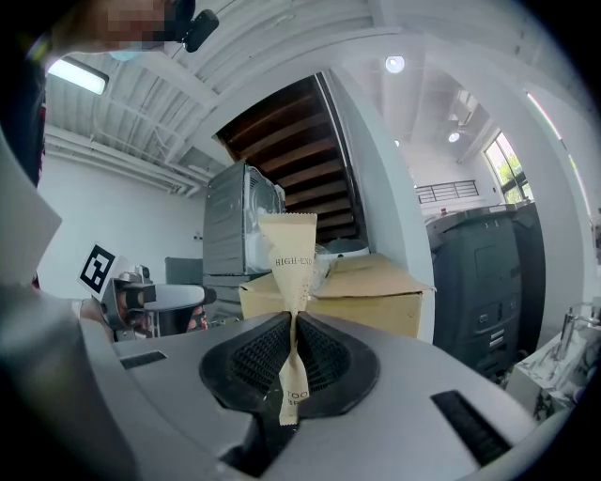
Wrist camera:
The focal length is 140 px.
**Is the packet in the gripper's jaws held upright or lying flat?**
Held upright

**Quick check: how far is the spot located at (289, 268) from the point at (287, 132)? A rough figure will do.**
About 1.7 m

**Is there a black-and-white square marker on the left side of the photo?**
Yes, a black-and-white square marker is visible on the left.

**I'd like the distance from the camera to the point at (317, 143). A rough figure will do.**
About 1.4 m

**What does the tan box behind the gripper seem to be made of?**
It seems to be made of cardboard.

